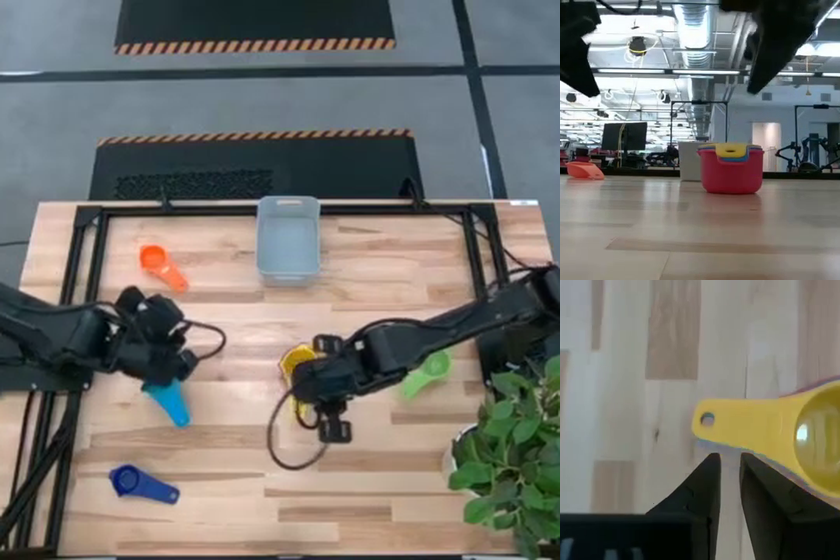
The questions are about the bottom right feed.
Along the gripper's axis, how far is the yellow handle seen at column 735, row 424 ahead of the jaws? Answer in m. 0.076 m.
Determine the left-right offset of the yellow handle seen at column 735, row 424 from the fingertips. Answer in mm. 11 mm to the right.
